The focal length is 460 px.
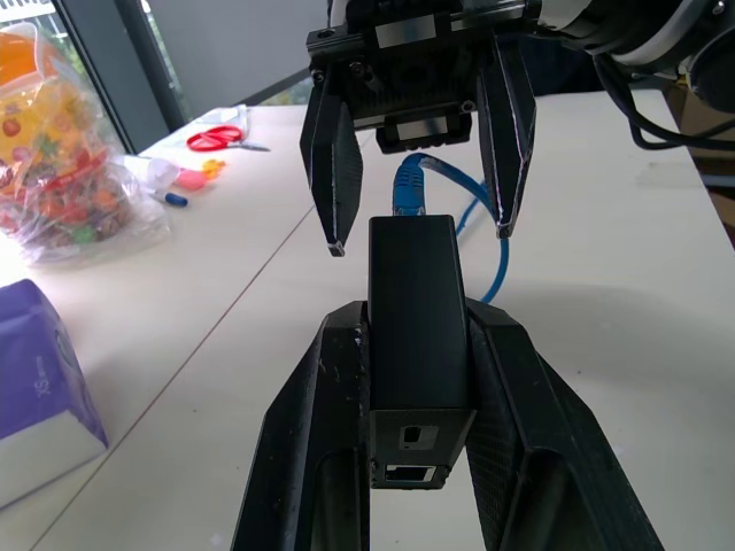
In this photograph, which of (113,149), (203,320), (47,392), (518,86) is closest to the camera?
(518,86)

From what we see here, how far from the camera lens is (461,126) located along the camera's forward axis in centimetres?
17.6

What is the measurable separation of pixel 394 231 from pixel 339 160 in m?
0.051

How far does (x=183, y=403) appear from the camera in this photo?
0.995 feet

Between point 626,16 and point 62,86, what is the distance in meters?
0.449

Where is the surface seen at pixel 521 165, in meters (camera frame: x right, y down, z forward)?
(0.041, -0.029, 0.119)

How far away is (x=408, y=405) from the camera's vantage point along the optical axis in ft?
0.244

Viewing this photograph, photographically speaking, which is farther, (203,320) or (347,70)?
(203,320)

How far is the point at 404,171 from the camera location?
0.122 meters

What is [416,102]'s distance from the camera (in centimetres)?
16.4

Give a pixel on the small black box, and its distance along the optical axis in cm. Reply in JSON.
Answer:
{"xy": [415, 310], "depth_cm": 8.6}

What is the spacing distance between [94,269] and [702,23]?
0.508 metres

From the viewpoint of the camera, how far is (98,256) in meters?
0.473

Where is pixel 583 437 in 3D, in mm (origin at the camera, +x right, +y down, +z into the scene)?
(29, 22, 61)

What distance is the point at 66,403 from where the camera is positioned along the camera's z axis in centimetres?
23.6

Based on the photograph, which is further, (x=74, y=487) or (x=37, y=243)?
(x=37, y=243)

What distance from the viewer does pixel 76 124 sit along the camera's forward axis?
0.426 meters

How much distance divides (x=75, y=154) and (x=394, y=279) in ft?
1.482
